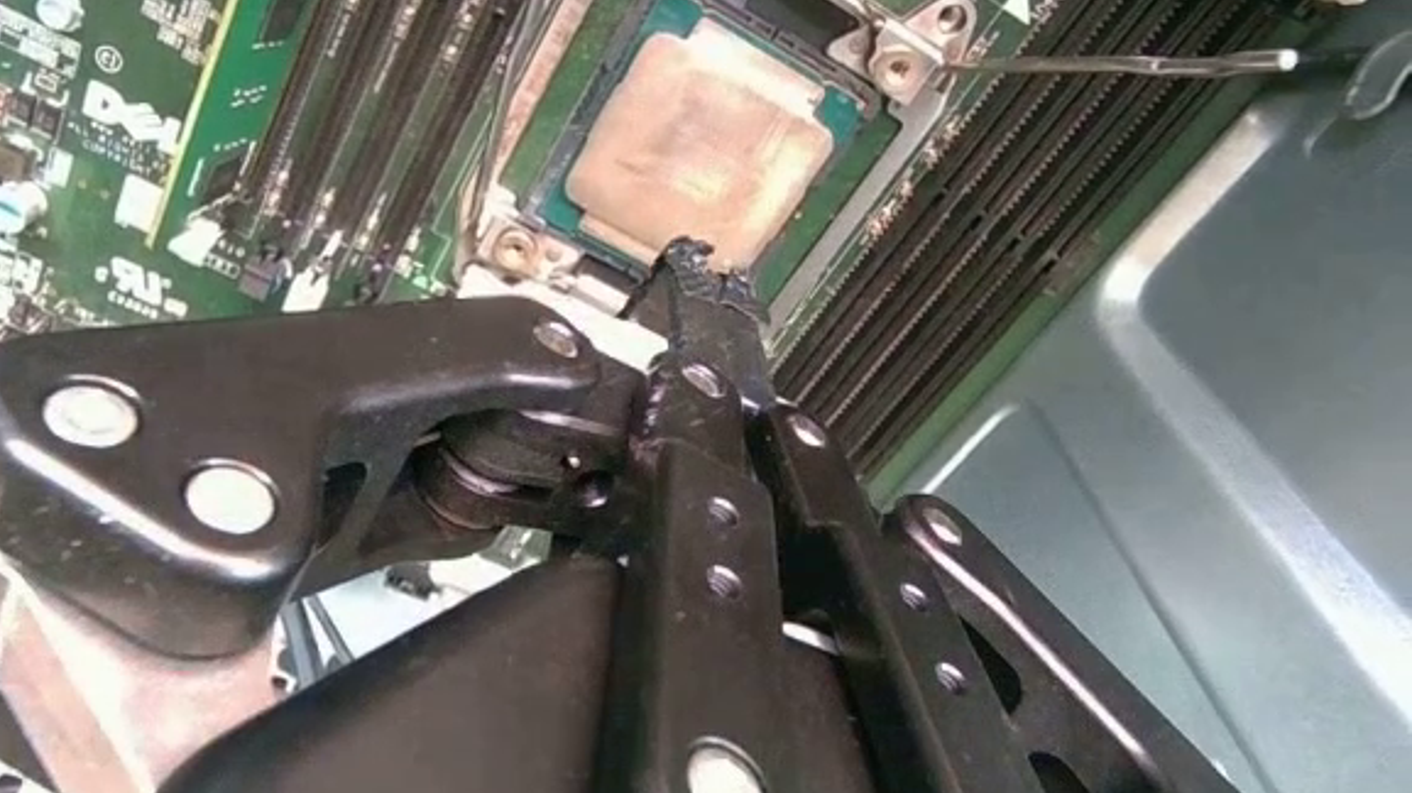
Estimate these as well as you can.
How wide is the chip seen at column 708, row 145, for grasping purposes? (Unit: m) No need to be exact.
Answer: About 0.04 metres across.
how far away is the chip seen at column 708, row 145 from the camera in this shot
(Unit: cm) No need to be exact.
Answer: Around 19 centimetres.
